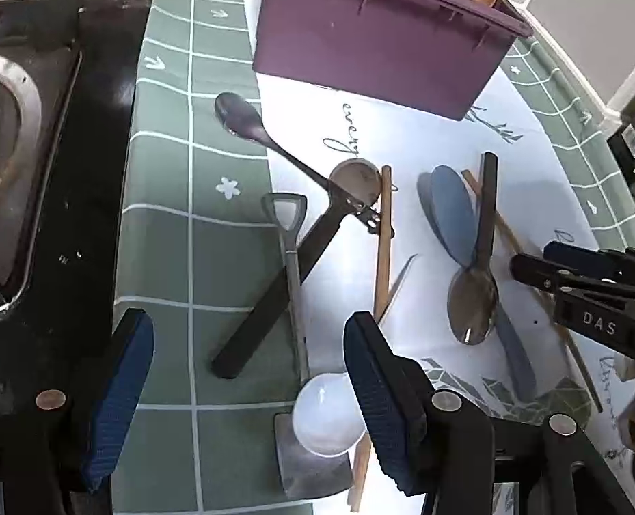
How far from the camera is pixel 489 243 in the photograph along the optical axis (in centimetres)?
26.8

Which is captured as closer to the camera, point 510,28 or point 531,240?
point 510,28

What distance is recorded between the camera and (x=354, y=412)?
185 millimetres

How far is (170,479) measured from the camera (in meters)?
0.147

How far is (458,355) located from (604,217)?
0.851 ft

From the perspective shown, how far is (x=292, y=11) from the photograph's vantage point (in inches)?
9.42

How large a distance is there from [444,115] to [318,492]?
11.41 inches

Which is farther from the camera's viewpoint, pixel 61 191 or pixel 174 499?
pixel 61 191

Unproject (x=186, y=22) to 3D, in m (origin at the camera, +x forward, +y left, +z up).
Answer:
(0.287, 0.100, 0.188)

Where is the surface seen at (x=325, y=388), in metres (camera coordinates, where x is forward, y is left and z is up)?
(0.185, -0.005, -0.059)

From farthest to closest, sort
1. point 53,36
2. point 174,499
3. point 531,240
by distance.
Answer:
point 531,240 → point 53,36 → point 174,499

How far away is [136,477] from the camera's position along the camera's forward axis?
5.57 inches

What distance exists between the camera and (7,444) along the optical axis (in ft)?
0.182

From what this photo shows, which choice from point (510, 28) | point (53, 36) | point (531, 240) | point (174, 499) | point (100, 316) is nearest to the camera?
point (174, 499)

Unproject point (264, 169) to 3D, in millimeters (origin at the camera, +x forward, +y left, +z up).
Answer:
(243, 31, 52)

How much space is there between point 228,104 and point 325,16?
88 millimetres

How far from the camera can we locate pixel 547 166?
351 millimetres

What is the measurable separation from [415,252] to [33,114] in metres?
0.245

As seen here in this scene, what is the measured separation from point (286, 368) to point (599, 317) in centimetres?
15.7

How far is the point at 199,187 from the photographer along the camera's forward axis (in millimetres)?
217

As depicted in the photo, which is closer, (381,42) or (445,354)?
(445,354)

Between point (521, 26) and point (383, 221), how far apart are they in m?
0.175

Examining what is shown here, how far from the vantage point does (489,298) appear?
0.245 metres
